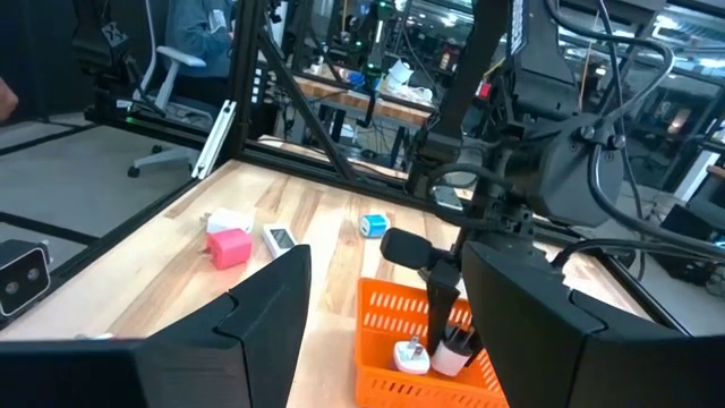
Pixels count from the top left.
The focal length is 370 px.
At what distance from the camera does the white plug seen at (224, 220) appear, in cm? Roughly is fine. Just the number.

46

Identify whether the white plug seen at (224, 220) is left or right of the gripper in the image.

left

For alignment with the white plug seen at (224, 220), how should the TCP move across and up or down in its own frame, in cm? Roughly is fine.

left by 18, down by 13

